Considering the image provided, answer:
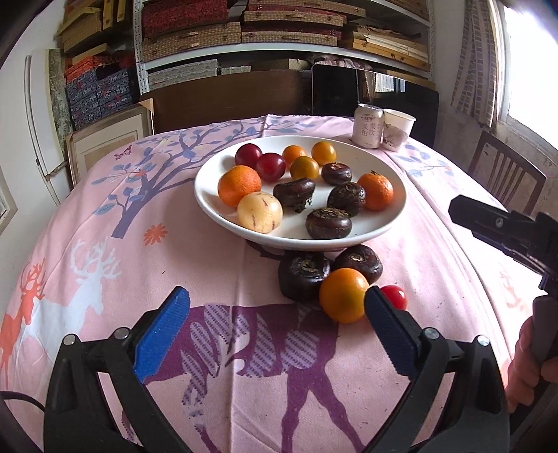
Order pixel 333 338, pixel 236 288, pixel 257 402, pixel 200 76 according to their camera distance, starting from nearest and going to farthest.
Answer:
pixel 257 402 < pixel 333 338 < pixel 236 288 < pixel 200 76

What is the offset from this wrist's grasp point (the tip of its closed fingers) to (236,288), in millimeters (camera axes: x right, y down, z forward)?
(-32, 13, 37)

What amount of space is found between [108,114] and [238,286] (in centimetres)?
140.4

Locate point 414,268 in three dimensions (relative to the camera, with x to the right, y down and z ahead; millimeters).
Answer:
(135, 38, 176)

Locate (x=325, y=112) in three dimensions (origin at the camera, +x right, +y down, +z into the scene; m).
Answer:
(0.262, -0.625, 1.008)

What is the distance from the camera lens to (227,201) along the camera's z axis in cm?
21.0

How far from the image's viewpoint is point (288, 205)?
0.21 meters

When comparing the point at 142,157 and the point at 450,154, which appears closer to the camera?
the point at 142,157

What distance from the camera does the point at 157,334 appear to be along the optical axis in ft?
0.23

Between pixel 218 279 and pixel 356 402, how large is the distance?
14.4 cm

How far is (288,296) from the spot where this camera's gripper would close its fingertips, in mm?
28

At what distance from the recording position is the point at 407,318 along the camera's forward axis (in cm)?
7.3

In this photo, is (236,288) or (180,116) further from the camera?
(180,116)

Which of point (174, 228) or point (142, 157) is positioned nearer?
point (174, 228)

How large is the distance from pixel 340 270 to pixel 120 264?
0.21 meters

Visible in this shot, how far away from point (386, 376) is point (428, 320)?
6.3cm

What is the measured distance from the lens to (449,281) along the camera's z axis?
0.16 m

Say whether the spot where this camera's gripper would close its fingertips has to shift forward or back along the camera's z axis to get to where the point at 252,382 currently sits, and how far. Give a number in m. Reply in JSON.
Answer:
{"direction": "back", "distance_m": 0.018}

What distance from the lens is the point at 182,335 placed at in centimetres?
13.5

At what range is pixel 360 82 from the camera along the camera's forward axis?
89.7 cm

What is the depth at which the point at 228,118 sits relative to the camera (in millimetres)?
1009

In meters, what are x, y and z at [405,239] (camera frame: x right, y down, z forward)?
(0.142, 0.012, 0.205)

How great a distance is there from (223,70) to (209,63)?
0.297 ft

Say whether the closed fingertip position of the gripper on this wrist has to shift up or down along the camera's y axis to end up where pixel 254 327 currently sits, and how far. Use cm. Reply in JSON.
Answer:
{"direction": "down", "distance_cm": 3.6}

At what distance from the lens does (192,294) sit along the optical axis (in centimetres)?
16.3

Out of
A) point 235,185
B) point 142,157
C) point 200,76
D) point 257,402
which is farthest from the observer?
point 200,76

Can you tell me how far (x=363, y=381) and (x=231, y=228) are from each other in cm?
15.2
